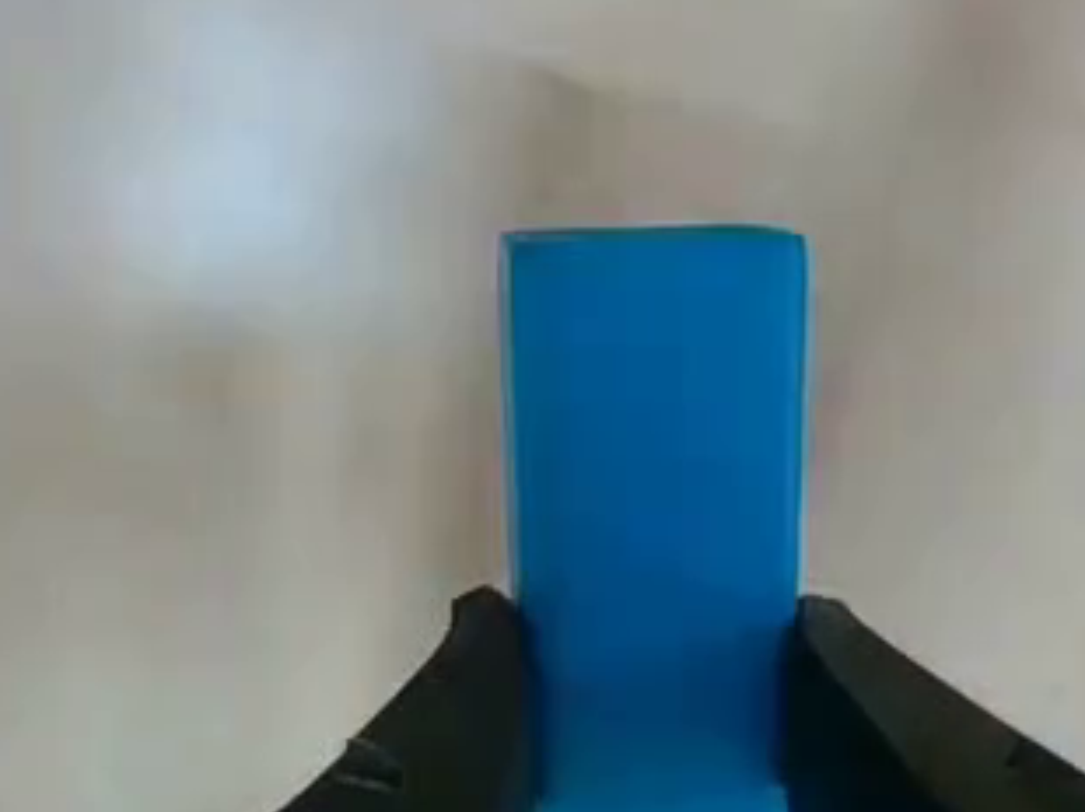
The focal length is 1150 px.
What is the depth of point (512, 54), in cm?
14.2
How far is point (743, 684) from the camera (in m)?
0.099
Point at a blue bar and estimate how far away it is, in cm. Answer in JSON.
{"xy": [652, 309], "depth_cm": 9.3}
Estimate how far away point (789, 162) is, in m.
0.149
